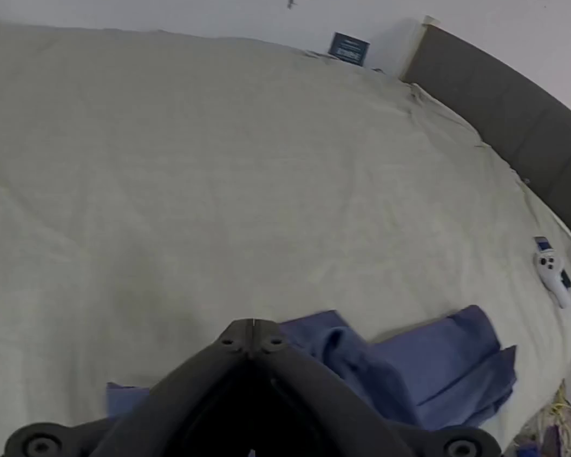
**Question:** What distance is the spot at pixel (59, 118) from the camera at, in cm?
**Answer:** approximately 35 centimeters

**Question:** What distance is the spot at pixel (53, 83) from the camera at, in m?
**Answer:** approximately 0.40 meters

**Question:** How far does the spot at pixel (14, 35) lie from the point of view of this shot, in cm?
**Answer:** approximately 49 centimeters

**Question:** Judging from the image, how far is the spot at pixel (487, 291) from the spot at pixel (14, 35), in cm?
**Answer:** approximately 124 centimeters

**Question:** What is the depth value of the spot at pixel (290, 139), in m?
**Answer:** approximately 0.51 meters

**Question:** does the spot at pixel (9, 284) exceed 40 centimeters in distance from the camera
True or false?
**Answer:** false

